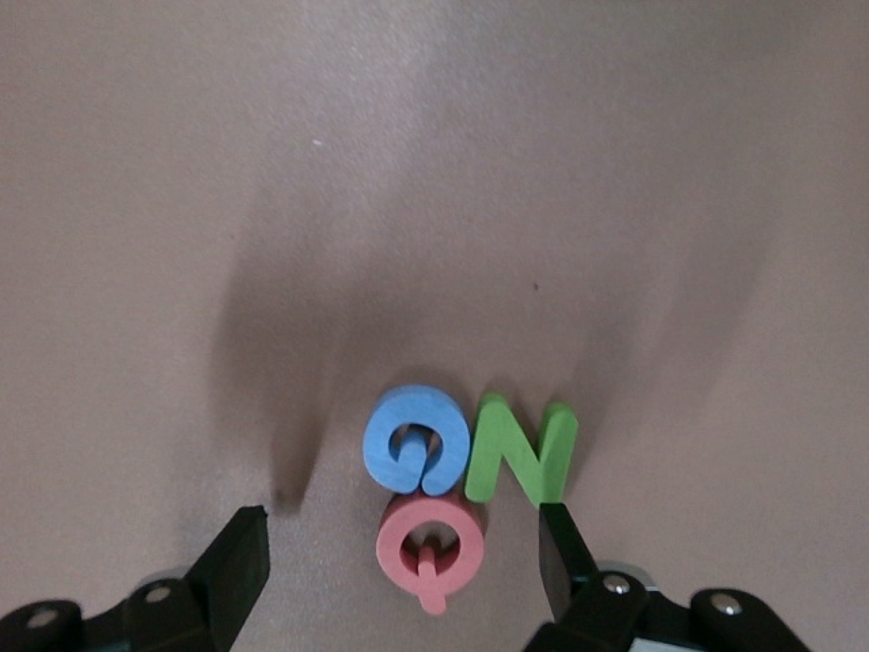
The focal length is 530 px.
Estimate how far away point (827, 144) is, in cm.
15.0
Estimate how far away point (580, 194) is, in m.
0.15
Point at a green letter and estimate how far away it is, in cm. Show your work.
Position in the image: (498, 438)
Edges: (473, 446), (570, 460)
Size in the image = sqrt((570 - 473)**2 + (460 - 446)**2) = 98 px
True size ~ 2.9 cm
Distance from the camera = focal length * true size / size in the image = 530 * 2.9 / 98 = 15.7 cm
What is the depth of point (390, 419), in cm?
15.1
